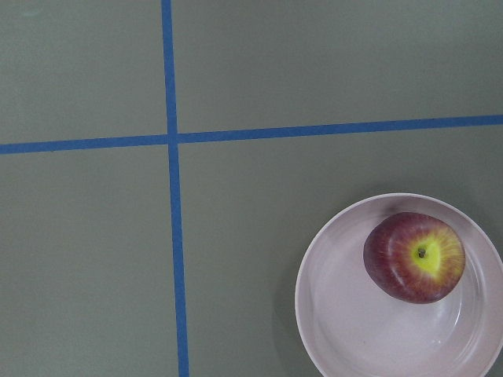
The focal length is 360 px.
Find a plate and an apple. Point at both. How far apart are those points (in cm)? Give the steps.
Plate: pixel (358, 331), depth ~ 35.6 cm
Apple: pixel (414, 257), depth ~ 29.8 cm
Gap in the image plane ~ 8.8 cm
Depth gap = 35.6 - 29.8 = 5.8 cm
Straight-line distance = sqrt(gap in the image plane**2 + depth gap**2) = sqrt(8.8**2 + 5.8**2) = 10.5 cm
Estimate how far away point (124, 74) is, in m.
0.382
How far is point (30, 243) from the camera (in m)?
0.372
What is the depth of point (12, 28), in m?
0.388
